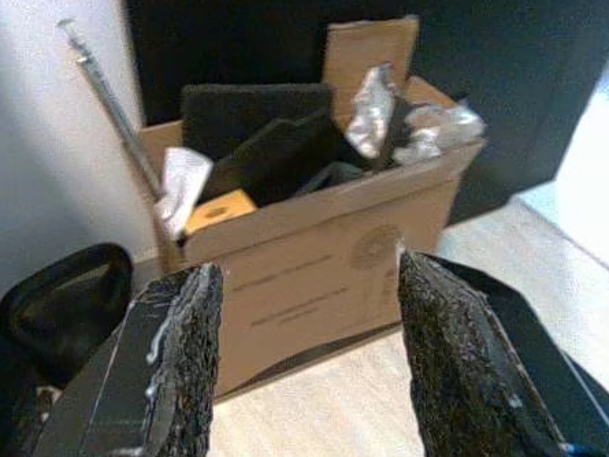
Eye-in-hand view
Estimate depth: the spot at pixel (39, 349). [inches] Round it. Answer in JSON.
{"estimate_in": 32}
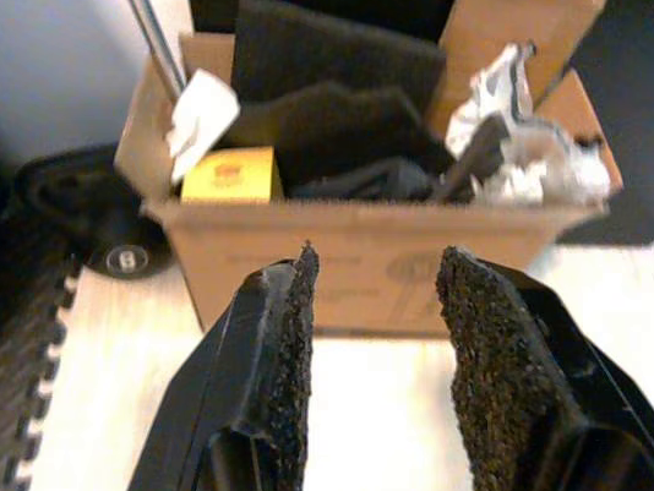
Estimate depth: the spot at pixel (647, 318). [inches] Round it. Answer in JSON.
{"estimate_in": 34}
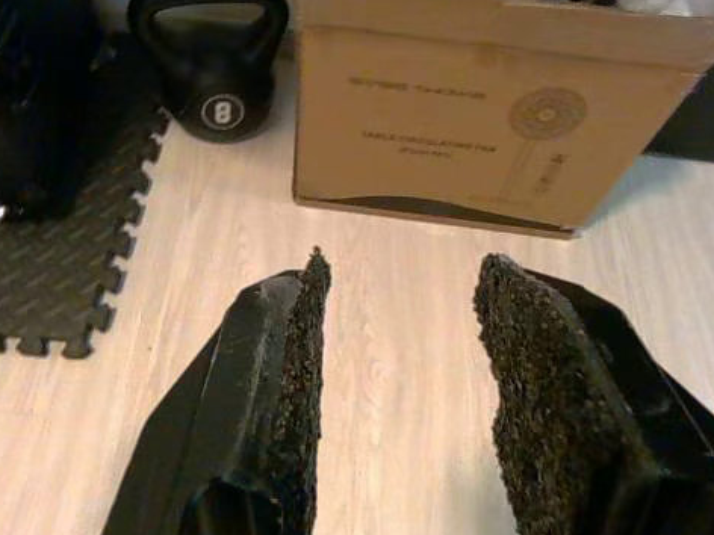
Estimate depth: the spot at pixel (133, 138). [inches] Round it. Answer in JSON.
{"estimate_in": 35}
